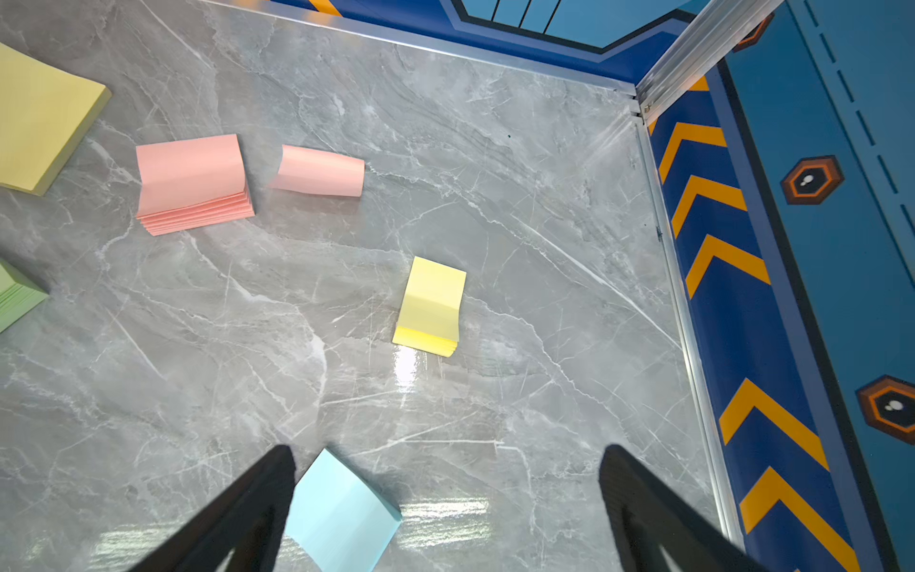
* **length of the thin pink paper page near [316, 171] (millimeters):** 76
* **the thin pink paper page near [316, 171] distance from lens (millimeters):** 301
